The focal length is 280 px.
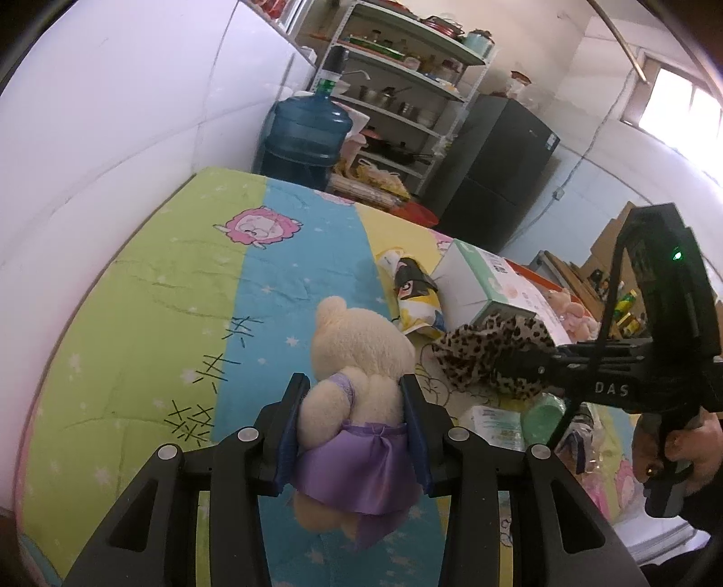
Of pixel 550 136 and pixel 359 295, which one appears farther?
pixel 550 136

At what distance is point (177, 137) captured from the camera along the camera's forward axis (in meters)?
0.227

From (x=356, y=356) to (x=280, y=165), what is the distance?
897 millimetres

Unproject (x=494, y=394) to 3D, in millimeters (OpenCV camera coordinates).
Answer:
(123, 77, 221)

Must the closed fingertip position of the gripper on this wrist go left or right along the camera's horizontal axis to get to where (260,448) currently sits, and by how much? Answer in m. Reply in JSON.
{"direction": "left", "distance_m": 0.029}

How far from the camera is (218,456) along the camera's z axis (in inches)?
2.52

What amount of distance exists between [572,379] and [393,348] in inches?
4.18

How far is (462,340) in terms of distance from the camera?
0.635 feet

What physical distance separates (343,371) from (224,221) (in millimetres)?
223

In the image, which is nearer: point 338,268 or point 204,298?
point 204,298

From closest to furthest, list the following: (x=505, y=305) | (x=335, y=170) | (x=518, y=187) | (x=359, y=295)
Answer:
(x=505, y=305), (x=359, y=295), (x=335, y=170), (x=518, y=187)

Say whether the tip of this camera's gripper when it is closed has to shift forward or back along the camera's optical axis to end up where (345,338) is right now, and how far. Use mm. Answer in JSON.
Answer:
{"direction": "back", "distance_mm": 21}

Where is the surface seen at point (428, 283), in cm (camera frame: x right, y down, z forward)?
(6.4, -2.3, 24.4)

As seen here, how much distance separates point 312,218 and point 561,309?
38.4cm

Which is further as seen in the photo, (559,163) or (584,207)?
(559,163)

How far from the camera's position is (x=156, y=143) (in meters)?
0.188

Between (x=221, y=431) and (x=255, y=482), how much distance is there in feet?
0.256

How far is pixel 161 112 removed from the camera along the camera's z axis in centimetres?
16.8

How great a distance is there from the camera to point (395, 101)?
168.4 cm

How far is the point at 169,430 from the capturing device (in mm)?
113

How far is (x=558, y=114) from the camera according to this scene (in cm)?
150.3

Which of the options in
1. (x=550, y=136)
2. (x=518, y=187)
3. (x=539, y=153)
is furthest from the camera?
(x=518, y=187)

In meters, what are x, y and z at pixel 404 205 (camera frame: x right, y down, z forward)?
(0.227, -0.490, 1.248)

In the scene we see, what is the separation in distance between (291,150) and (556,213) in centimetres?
195.5

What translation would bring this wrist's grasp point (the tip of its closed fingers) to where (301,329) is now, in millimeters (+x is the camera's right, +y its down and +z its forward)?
(-39, -20, 65)

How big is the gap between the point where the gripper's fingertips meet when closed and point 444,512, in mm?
107

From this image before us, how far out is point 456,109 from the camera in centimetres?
154.0
